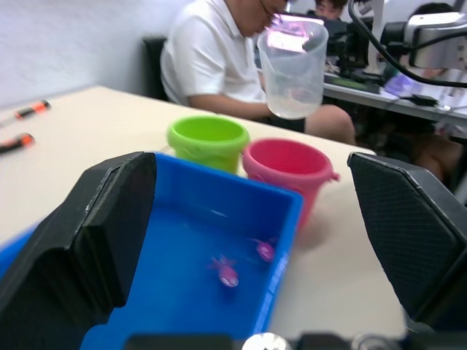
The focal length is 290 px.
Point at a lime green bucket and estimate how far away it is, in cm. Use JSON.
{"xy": [195, 144], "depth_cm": 35.6}
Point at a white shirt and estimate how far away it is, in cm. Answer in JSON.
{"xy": [206, 58], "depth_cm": 85.1}
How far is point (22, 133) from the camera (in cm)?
52.6
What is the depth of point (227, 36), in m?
0.889
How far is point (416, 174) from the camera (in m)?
0.070
